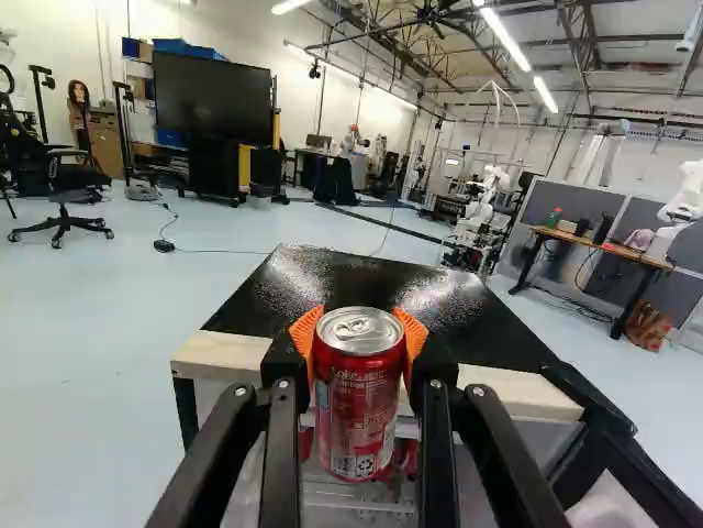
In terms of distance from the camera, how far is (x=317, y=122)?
6.67 m

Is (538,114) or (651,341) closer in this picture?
(651,341)

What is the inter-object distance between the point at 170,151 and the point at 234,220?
2635 mm

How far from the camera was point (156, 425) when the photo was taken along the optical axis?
3.066 ft

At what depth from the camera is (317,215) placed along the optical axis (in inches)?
178.26

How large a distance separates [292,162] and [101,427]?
7254 mm

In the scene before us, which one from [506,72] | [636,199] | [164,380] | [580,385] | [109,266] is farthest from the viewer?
[506,72]

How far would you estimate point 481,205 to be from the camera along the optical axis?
263.5 cm

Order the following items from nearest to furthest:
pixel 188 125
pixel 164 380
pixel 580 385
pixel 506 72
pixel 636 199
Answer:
pixel 580 385, pixel 164 380, pixel 636 199, pixel 188 125, pixel 506 72

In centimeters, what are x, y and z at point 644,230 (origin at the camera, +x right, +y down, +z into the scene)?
(253.9, -41.3, 228.0)

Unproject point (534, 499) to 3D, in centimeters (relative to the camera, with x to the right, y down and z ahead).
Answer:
(5.4, 7.0, 8.0)

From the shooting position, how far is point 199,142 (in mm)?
3631

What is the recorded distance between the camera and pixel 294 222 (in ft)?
12.48

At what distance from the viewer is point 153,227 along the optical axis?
2707 millimetres

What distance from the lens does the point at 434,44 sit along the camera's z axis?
5.94 meters

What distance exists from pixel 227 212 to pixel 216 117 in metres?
1.22

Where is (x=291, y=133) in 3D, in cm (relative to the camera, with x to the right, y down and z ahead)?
(-171.7, -352.4, 646.3)

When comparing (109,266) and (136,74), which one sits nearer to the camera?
(109,266)

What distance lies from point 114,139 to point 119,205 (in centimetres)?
182.0

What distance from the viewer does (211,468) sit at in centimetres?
8.9

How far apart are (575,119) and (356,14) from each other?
5.57 meters

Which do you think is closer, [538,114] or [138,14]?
[138,14]

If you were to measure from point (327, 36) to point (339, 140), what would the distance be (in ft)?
7.11
